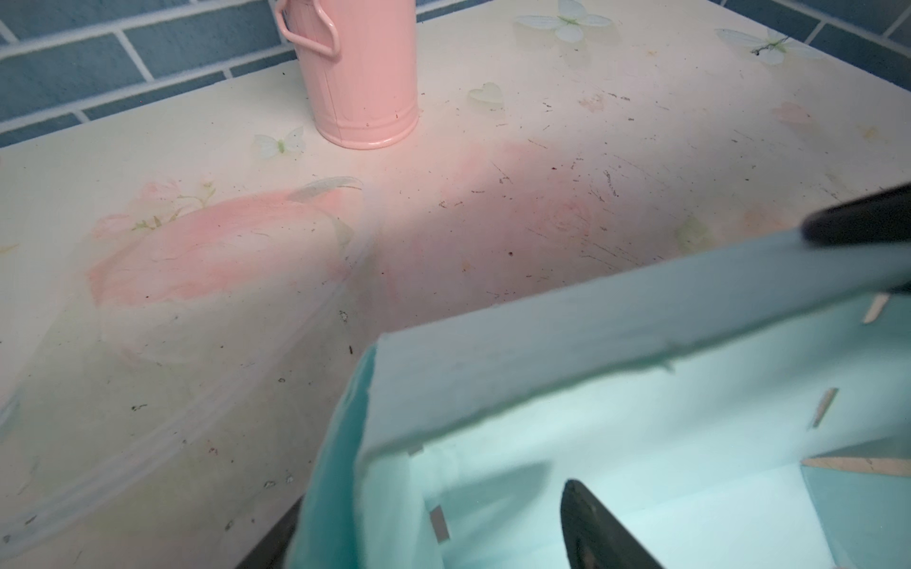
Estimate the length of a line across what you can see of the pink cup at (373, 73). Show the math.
Actual size ≈ 8.4 cm
Edges: (303, 75), (416, 72)
Size in pixels = sqrt((416 - 303)^2 + (75 - 72)^2) = 113 px
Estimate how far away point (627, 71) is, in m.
0.344
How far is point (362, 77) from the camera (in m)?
0.227
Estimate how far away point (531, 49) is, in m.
0.361
